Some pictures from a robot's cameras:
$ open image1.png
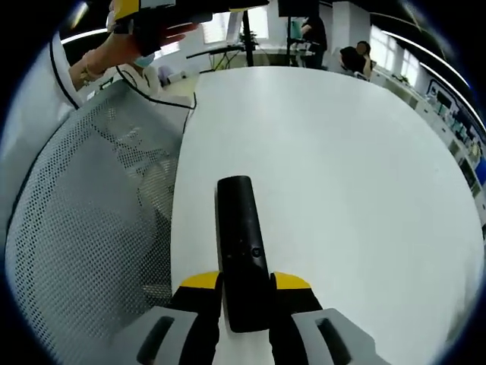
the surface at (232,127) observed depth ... 25.2 cm
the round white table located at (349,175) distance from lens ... 18.2 cm
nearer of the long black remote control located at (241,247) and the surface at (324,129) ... the long black remote control located at (241,247)
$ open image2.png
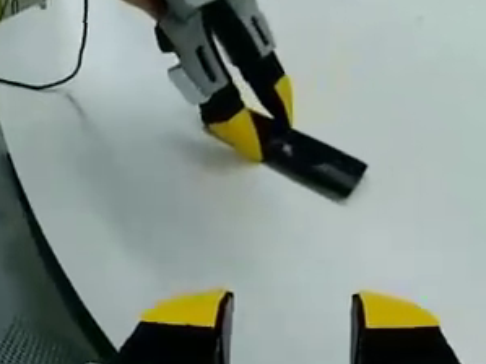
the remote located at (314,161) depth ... 25.4 cm
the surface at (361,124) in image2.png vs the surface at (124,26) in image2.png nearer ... the surface at (361,124) in image2.png
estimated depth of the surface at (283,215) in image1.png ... 16.0 cm
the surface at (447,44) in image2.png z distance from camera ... 40.2 cm
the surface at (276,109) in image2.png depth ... 27.8 cm
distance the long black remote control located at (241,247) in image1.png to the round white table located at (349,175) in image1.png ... 17.0 cm
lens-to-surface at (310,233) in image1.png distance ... 14.7 cm
